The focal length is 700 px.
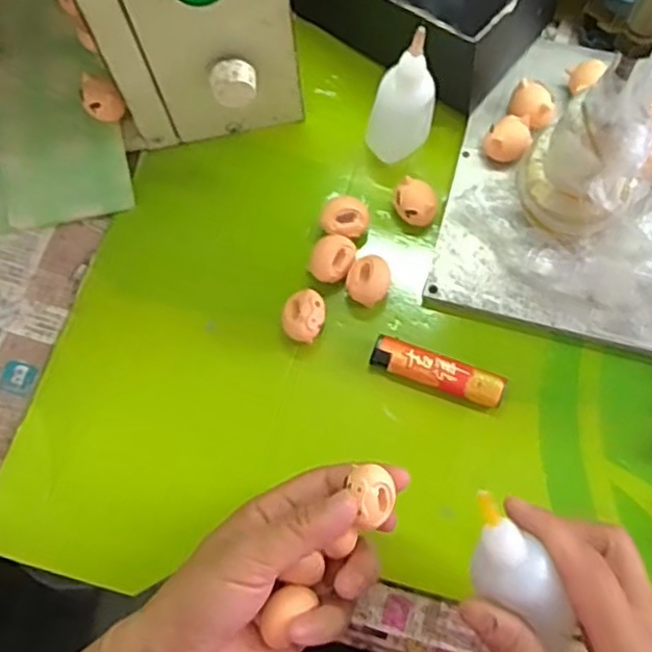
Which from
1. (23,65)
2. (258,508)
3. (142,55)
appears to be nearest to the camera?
(258,508)

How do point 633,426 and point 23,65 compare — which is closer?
point 633,426

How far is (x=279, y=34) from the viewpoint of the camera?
1.306 feet

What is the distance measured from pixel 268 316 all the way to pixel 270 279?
0.083 ft

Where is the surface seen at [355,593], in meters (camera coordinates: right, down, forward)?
(0.014, 0.127, 0.329)

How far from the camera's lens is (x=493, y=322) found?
1.393ft

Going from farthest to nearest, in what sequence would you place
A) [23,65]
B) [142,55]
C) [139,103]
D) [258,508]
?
[23,65]
[139,103]
[142,55]
[258,508]

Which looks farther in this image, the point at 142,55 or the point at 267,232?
the point at 267,232

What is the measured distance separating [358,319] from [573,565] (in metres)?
0.198

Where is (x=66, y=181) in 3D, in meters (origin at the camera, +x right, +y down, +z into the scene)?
(-0.165, -0.091, 0.460)

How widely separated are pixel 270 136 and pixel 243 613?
30.3 cm

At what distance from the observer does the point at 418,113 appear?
0.425 m

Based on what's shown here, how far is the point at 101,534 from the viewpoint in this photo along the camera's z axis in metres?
0.403

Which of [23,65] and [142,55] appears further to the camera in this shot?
[23,65]

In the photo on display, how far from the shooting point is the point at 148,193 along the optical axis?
46.5 cm

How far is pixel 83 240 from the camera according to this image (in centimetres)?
46.2

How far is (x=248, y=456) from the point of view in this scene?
41.5 cm

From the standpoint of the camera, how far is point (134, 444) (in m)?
0.414

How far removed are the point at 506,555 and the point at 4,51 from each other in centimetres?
45.7

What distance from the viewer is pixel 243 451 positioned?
16.36 inches

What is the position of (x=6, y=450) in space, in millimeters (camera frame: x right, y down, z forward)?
(-184, 73, 417)

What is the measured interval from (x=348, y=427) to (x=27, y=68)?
32.5 cm

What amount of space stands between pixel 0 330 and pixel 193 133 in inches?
6.83
